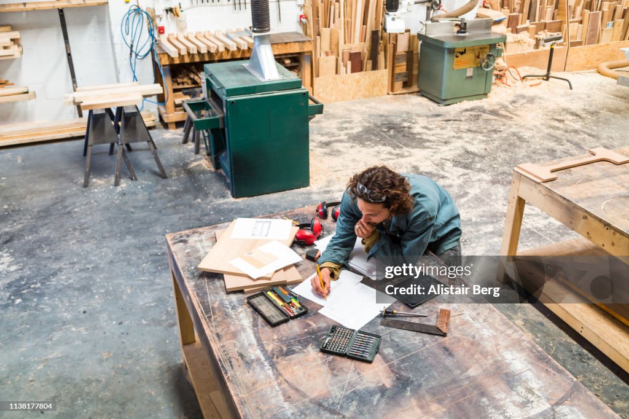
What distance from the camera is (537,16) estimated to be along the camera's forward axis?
6.88m

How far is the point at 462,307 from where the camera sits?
5.98 feet

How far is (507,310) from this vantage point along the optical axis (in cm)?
283

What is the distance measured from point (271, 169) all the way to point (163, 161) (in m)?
1.17

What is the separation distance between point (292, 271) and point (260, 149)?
6.57ft

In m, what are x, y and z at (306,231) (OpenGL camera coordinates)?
(-0.03, -0.09, -2.22)

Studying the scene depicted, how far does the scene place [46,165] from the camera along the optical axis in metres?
4.61

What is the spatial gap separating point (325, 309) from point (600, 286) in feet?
5.33

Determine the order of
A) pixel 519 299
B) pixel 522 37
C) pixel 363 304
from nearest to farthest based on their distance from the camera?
pixel 363 304, pixel 519 299, pixel 522 37

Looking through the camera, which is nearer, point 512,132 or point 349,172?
point 349,172

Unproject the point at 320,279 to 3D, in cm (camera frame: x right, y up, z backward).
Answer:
(2, -24, -192)

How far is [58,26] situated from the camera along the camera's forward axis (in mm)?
5043

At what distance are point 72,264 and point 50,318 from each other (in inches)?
20.9

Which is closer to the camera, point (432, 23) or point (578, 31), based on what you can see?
point (432, 23)

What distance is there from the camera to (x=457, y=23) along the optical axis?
6.00 metres

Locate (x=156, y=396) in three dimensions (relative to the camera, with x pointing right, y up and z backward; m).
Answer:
(-0.67, -0.80, -2.35)

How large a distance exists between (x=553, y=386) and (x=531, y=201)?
1285 millimetres

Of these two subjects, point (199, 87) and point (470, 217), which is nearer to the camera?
point (470, 217)

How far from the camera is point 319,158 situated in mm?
4691

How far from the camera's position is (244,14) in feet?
18.2

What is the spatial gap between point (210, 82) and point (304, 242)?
2341 millimetres

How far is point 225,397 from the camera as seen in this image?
1.61 metres

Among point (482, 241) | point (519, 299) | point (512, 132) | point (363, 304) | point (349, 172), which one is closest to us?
point (363, 304)
